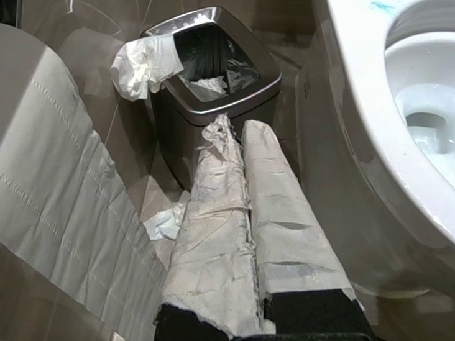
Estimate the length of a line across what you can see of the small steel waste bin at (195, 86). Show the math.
Physical size ≈ 22.2 cm
Edge pixels: (154, 120), (255, 38)
Size in pixels = √((255 − 154)² + (120 − 38)²) = 130 px
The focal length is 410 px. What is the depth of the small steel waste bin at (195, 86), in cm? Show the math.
Distance from the camera = focal length × physical size / size in pixels = 410 × 22.2 / 130 = 70.0 cm
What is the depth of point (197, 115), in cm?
58.8
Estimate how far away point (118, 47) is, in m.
0.60
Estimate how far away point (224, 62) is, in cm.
74.5
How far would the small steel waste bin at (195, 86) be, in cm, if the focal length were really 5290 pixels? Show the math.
Distance from the camera = focal length × physical size / size in pixels = 5290 × 22.2 / 130 = 903.4 cm
